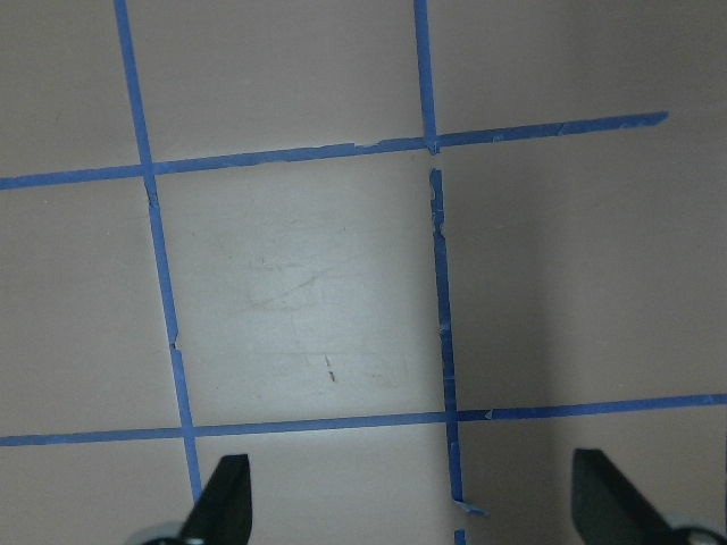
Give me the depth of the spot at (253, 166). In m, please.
0.440 metres.
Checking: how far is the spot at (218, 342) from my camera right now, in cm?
47.0 centimetres.
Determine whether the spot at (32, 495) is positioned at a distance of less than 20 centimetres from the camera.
No.
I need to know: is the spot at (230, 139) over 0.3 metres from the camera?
Yes.
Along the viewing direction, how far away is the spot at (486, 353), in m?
0.457 metres.
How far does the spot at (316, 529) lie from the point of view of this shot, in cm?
49.7 centimetres.
